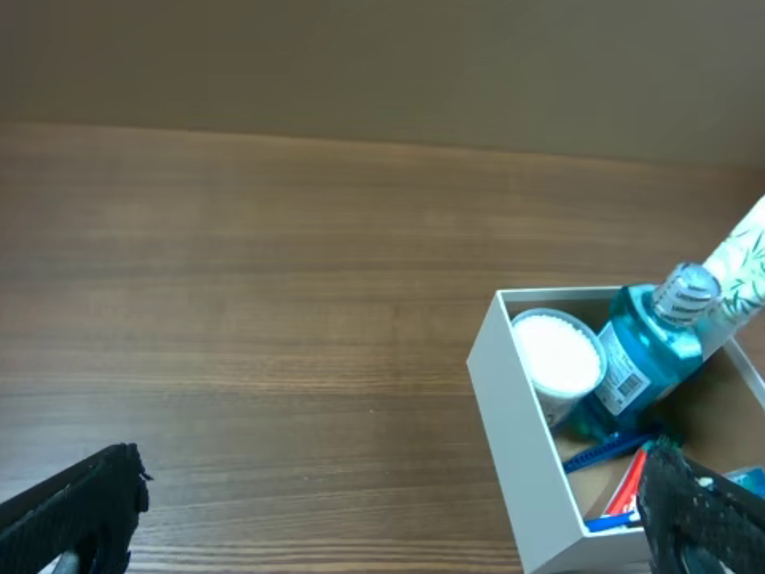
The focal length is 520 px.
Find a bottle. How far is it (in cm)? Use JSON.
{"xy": [649, 337], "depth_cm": 36.4}
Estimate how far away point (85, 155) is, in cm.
60.7
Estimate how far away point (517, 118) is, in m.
0.676
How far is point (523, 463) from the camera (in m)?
0.366
